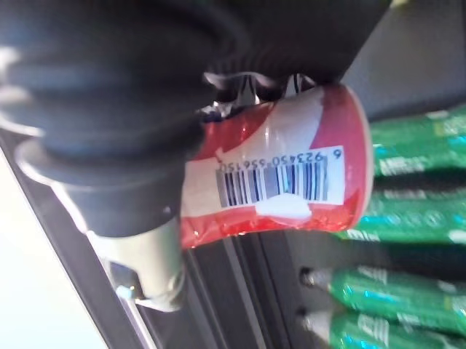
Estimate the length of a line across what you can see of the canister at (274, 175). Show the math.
Real span ≈ 5.6 cm
Edges: (266, 103), (281, 229)
Span in the image = √((281 - 266)² + (229 - 103)²) = 127 px
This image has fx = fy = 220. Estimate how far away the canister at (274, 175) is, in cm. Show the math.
Distance = focal length · real span / span in the image = 220 · 5.6 / 127 = 9.7 cm
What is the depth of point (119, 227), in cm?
6.4
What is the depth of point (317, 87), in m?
0.09
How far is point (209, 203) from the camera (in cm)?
9.7
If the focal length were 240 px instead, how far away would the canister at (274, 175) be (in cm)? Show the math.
Distance = focal length · real span / span in the image = 240 · 5.6 / 127 = 10.6 cm
